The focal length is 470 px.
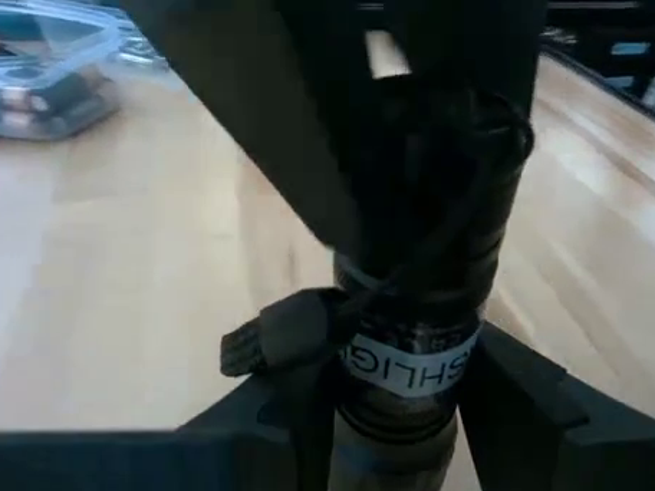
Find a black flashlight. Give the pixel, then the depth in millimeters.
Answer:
(414, 333), 71 millimeters

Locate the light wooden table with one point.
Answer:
(105,289)

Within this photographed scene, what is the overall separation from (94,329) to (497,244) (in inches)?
6.08

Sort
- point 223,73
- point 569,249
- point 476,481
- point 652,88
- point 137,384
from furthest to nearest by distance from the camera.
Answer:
1. point 652,88
2. point 569,249
3. point 137,384
4. point 476,481
5. point 223,73

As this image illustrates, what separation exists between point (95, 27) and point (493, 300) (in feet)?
1.013

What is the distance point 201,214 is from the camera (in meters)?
0.226

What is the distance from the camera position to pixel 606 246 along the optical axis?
0.212m

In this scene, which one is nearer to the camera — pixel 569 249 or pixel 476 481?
pixel 476 481

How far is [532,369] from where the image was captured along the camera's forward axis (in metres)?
0.073

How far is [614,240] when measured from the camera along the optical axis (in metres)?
0.215

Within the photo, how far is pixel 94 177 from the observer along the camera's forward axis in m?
0.250

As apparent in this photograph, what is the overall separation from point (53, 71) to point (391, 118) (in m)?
0.282

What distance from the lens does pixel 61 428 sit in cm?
14.2

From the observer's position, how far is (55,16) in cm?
33.4

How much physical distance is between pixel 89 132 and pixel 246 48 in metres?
0.279

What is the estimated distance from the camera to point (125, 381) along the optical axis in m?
0.155

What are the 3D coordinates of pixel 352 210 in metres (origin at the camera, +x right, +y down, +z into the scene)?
(0.003, -0.004, 0.059)

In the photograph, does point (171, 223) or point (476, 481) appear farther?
point (171, 223)

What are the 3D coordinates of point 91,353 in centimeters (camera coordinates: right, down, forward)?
(-8.1, 3.7, 16.4)
